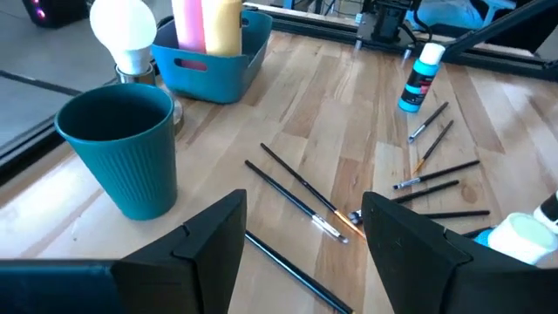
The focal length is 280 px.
Judging by the photo, is the blue paint bottle more to the left or more to the right than the white light bulb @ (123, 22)? -> right
The dark teal cup is the destination. Which way should the blue paint bottle be pushed: left or right? -> left
Quick one: is the blue paint bottle farther from the lens than the dark teal cup, or closer? -> farther
